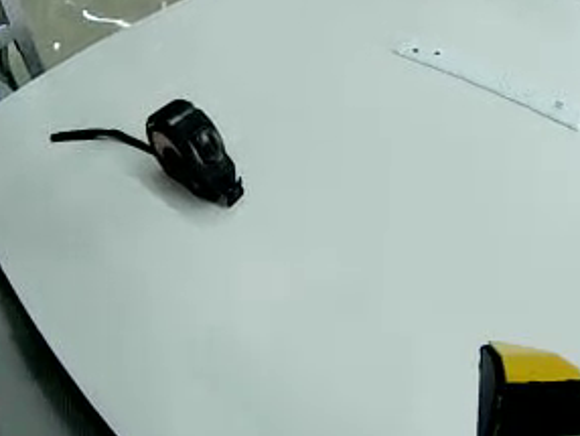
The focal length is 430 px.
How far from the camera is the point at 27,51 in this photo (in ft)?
3.11

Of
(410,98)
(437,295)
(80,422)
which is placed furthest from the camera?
(410,98)

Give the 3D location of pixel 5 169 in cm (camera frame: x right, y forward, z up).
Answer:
(-36.1, 46.0, 5.2)

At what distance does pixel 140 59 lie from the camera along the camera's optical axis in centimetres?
60.4

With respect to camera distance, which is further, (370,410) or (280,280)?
(280,280)

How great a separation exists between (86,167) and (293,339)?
311 mm

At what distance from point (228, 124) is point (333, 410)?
0.34m

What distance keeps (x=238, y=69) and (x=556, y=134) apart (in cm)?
44.2

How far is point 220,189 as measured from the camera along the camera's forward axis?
407mm

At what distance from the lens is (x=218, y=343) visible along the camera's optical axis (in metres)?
0.33

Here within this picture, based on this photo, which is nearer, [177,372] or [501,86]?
[177,372]

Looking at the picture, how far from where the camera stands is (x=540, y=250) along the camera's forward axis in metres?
0.37

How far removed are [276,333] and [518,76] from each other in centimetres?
49.7

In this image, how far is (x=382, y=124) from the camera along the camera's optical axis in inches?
19.10

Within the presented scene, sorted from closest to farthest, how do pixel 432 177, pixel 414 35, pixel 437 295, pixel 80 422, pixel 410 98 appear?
1. pixel 80 422
2. pixel 437 295
3. pixel 432 177
4. pixel 410 98
5. pixel 414 35

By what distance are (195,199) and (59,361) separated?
20.6cm

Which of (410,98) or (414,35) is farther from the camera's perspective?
(414,35)

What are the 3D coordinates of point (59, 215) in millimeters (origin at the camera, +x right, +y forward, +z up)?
(-241, 410, -4)

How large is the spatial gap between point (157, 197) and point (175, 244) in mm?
65

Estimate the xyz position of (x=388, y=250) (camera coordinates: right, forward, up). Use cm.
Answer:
(8.8, 38.0, -3.0)

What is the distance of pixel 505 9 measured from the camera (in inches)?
27.09

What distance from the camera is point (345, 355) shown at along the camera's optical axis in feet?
1.05

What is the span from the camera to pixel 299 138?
0.47 meters
